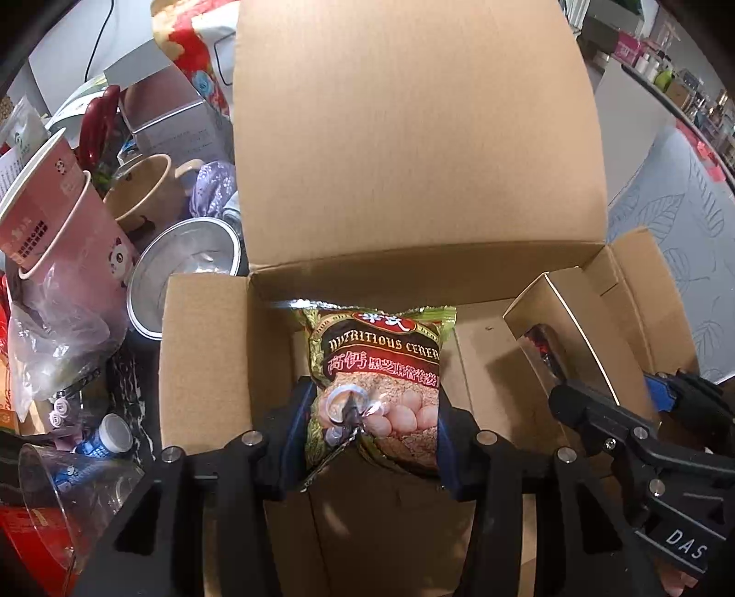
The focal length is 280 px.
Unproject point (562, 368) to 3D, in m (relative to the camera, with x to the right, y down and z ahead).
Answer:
(0.083, 0.024, 0.097)

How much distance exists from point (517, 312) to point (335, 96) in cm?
12.7

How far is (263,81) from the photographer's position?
0.290 ft

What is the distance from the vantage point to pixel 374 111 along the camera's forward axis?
0.333ft

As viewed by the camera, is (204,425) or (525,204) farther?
(525,204)

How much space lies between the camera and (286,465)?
69mm

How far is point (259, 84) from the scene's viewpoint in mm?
89

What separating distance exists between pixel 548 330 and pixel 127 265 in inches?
10.37

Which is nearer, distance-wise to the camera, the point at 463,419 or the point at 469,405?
the point at 463,419

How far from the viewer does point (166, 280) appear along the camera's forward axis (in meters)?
0.185

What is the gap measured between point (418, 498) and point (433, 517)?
2.0 cm

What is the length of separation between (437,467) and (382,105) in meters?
0.147

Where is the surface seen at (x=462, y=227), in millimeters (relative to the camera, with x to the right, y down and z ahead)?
(46, -40, 127)

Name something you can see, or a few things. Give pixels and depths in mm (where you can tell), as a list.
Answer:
- carton [565, 321]: 96 mm
- tan mug [147, 188]: 191 mm
- open cardboard box [414, 137]: 108 mm
- round foil tin [165, 264]: 181 mm
- small bottle [106, 436]

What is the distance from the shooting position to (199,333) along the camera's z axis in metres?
0.089

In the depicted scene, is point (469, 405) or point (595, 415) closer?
point (595, 415)

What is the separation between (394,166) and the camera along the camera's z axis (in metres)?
0.112

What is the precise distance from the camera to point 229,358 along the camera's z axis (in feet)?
0.319
